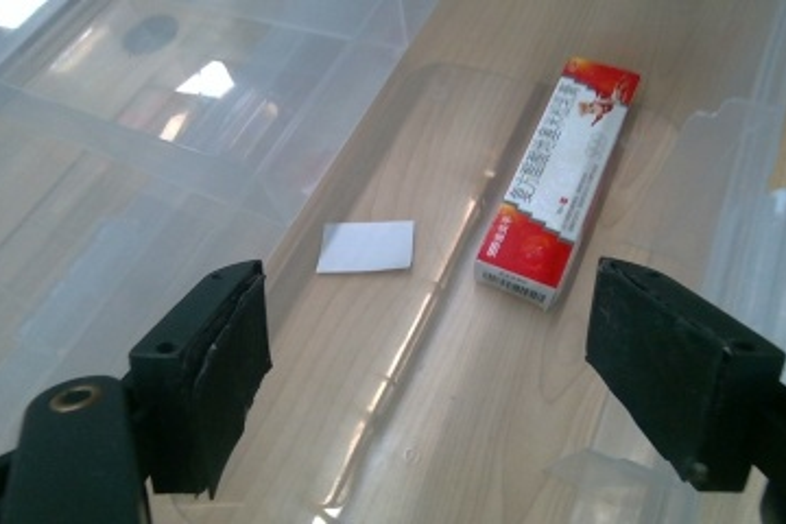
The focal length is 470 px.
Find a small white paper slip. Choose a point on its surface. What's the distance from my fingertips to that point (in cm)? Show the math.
Where the fingertips would meet: pixel (423, 289), depth ≈ 11.2 cm
Small white paper slip: pixel (365, 245), depth ≈ 26.2 cm
Ahead = object depth - fingertip depth = 26.2 - 11.2 = 15.0 cm
Right of the fingertips ≈ -1.7 cm
Down from the fingertips ≈ -1.5 cm
Distance = √(ahead² + right² + down²) = √(15.0² + (-1.7)² + (-1.5)²) = 15.2 cm
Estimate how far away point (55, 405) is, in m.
0.063
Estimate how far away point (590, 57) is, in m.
0.304
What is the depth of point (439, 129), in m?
0.293
